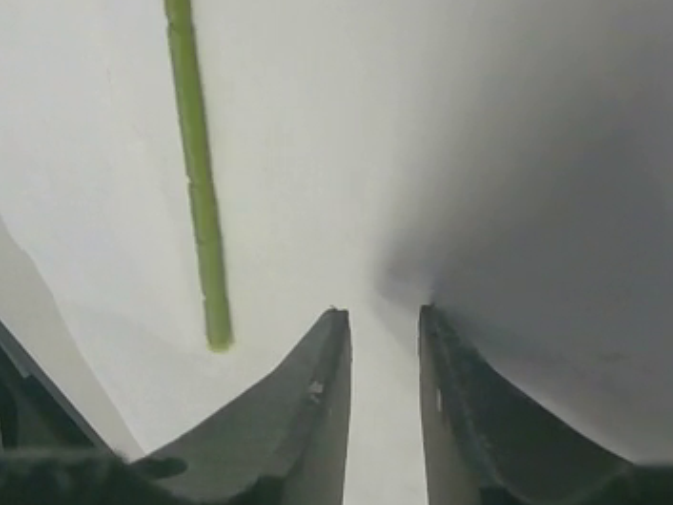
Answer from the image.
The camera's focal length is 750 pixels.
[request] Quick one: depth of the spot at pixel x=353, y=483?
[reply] 19.6 centimetres
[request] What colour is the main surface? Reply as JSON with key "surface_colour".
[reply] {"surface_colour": "white"}
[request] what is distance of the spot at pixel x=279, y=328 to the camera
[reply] 19.1 centimetres
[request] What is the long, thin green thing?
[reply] a green stick or stem
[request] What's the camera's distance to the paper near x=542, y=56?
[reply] 11.1 centimetres
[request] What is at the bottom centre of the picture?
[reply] two dark gripper fingers
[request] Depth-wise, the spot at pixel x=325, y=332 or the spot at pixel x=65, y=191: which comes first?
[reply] the spot at pixel x=325, y=332
